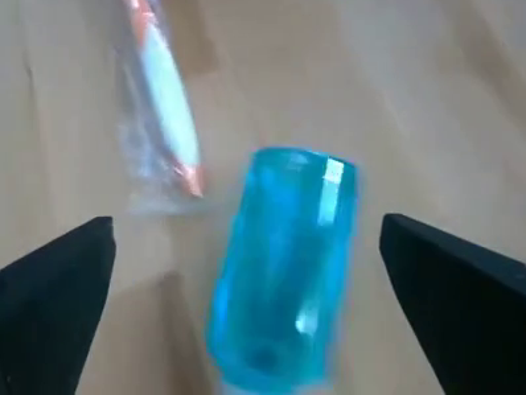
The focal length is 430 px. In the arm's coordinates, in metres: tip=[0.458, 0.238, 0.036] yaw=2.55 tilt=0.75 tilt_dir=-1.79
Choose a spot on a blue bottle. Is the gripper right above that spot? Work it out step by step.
Blue bottle: at (283, 274)
Where the gripper would land: (271, 239)
Offset right in the image ≈ 0.003 m
Offset up in the image ≈ -0.010 m
Image right, in the arm's axes = (cos(yaw), sin(yaw)) = (cos(2.55), sin(2.55)) = (-0.830, 0.558)
Image up, in the arm's axes = (-sin(yaw), cos(yaw)) = (-0.558, -0.830)
Move = offset right × image right + offset up × image up = 0.003 × (-0.830, 0.558) + (-0.010) × (-0.558, -0.830) = (0.003, 0.010) m
New position = tip + move = (0.458, 0.238) + (0.003, 0.010) = (0.461, 0.248) m
Distance to move = √(0.003² + 0.010²) = 0.010 m
Lined up (within 0.02 m)? 0.010 < 0.02, so yes
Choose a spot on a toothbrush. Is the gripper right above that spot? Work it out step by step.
Toothbrush: at (167, 91)
Where the gripper would land: (271, 239)
Offset right in the image ≈ -0.040 m
Offset up in the image ≈ 0.060 m
Image right, in the arm's axes = (cos(yaw), sin(yaw)) = (cos(2.55), sin(2.55)) = (-0.830, 0.558)
Image up, in the arm's axes = (-sin(yaw), cos(yaw)) = (-0.558, -0.830)
Move = offset right × image right + offset up × image up = -0.040 × (-0.830, 0.558) + 0.060 × (-0.558, -0.830) = (0.000, -0.072) m
New position = tip + move = (0.458, 0.238) + (0.000, -0.072) = (0.458, 0.166) m
Distance to move = √(0.000² + (-0.072)²) = 0.072 m
Lined up (within 0.02 m)? 0.072 ≥ 0.02, so no
